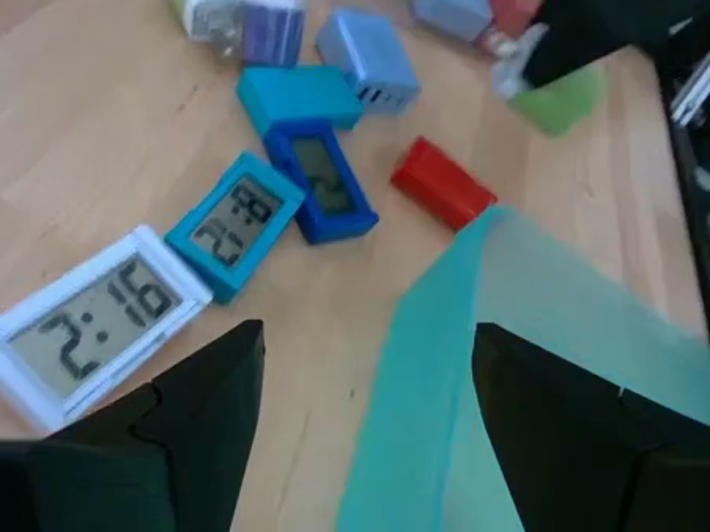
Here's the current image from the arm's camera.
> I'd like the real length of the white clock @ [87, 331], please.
Roughly 6.4 centimeters at its longest.
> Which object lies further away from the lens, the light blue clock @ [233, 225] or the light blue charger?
The light blue charger sits farther back.
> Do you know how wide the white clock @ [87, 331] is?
About 3.6 centimeters, judging by the image.
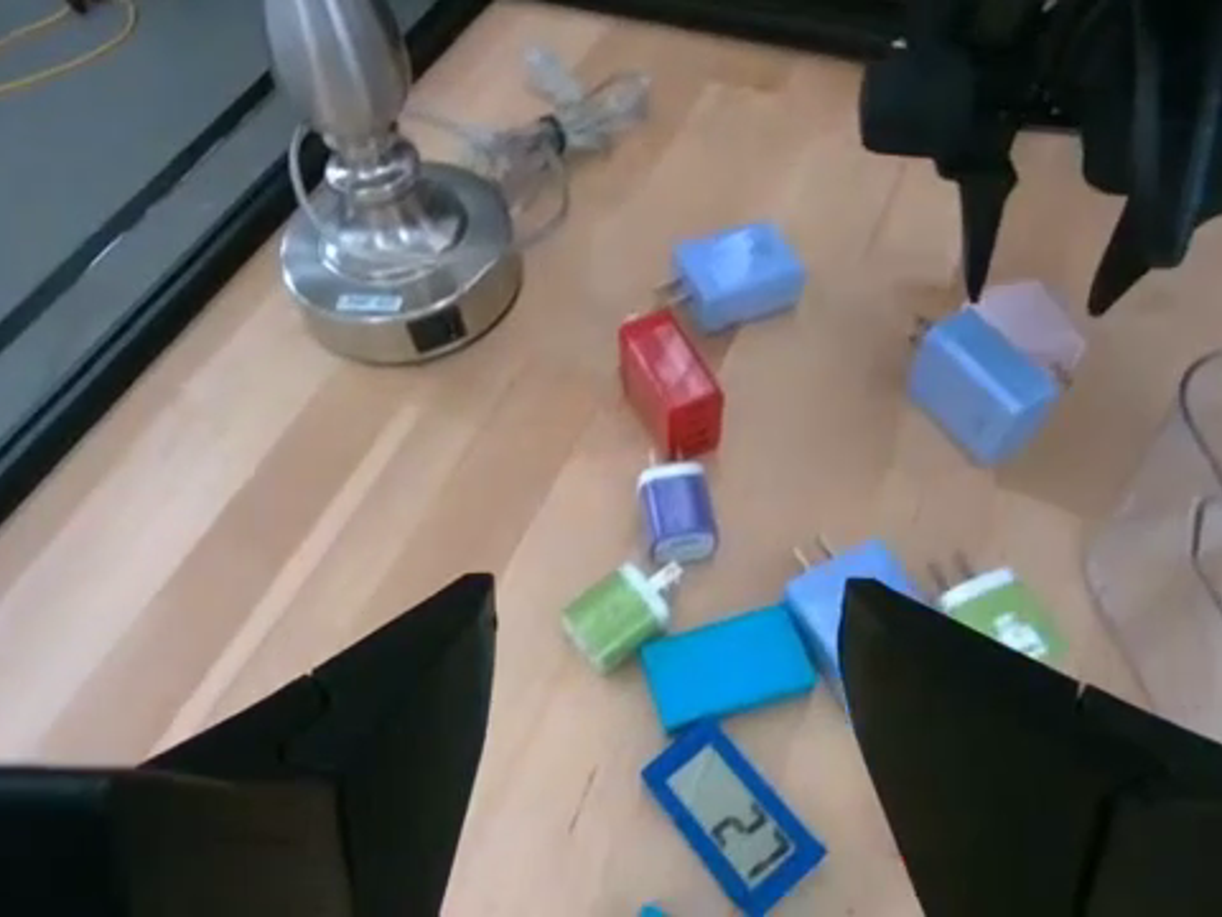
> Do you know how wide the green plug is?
About 2.9 centimeters, judging by the image.
